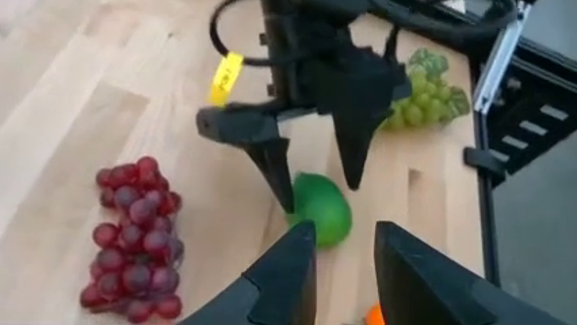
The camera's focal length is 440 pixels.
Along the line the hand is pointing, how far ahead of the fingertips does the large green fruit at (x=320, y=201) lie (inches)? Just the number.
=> 9.7
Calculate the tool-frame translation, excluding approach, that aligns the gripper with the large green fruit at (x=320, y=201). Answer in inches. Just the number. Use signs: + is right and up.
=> [0.1, -3.9]
